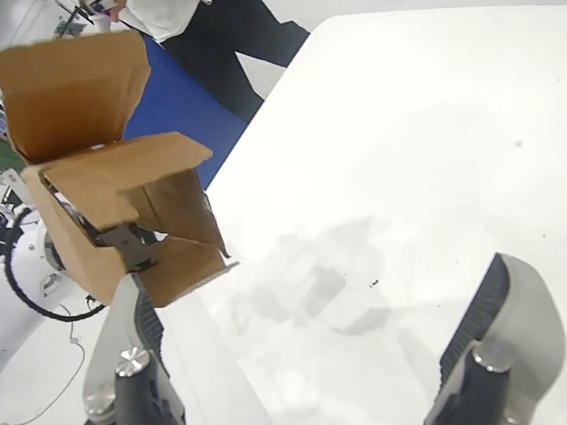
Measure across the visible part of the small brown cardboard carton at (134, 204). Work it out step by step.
Real span ≈ 15.7 cm
Endpoints: (58, 40), (177, 297)
Span in pixels = sqrt((177 - 58)^2 + (297 - 40)^2) = 283 px
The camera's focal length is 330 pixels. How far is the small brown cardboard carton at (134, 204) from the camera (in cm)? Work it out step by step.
Distance = focal length * real span / span in pixels = 330 * 15.7 / 283 = 18.3 cm
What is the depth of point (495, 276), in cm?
9.4
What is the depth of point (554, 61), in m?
0.340
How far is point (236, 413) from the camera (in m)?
1.330
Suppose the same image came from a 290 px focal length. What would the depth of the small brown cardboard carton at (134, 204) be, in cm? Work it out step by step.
Distance = focal length * real span / span in pixels = 290 * 15.7 / 283 = 16.1 cm
